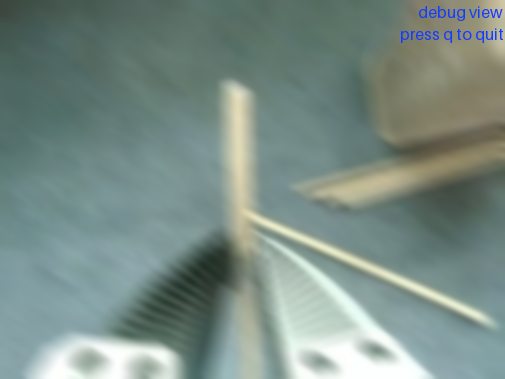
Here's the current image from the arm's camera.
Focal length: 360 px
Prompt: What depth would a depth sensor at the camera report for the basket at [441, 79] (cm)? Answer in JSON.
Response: {"result_cm": 15.8}

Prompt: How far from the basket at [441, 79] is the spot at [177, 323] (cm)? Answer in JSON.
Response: {"result_cm": 14.9}

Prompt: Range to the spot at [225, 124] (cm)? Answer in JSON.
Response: {"result_cm": 27.7}

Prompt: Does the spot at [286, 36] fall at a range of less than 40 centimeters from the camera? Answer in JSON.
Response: {"result": true}

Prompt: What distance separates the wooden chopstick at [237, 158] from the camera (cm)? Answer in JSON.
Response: {"result_cm": 11.8}

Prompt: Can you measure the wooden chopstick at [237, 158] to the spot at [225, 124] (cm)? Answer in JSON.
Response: {"result_cm": 16.5}

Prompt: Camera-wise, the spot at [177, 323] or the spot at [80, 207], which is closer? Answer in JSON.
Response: {"result": "spot at [177, 323]"}

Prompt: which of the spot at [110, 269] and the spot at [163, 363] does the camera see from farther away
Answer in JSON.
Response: {"result": "spot at [110, 269]"}

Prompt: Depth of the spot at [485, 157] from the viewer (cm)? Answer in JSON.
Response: {"result_cm": 25.5}

